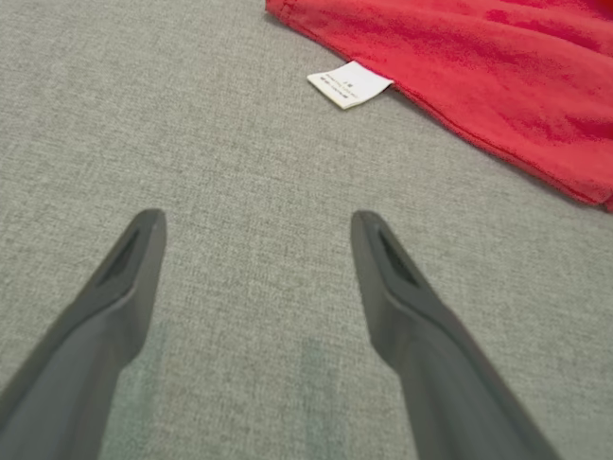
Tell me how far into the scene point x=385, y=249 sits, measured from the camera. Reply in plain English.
The camera sees point x=385, y=249 at a depth of 94 mm.
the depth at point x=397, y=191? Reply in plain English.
Point x=397, y=191 sits 185 mm from the camera.
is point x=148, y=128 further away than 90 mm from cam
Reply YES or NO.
YES
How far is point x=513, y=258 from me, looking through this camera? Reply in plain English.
The z-distance from the camera to point x=513, y=258 is 181 mm.
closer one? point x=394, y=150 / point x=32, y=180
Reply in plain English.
Of point x=32, y=180 and point x=394, y=150, the one nearer the lens is point x=32, y=180.
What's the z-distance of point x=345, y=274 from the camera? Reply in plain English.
The range from the camera to point x=345, y=274 is 158 mm.
